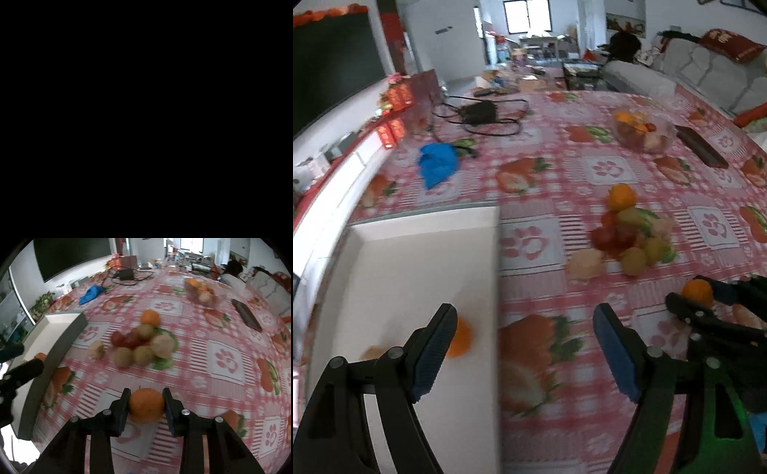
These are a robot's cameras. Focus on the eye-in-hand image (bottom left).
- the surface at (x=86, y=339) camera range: 0.186 meters.
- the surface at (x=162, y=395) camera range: 0.103 meters.
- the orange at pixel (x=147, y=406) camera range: 0.091 meters.
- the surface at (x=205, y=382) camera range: 0.130 meters.
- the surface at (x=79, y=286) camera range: 0.330 meters.
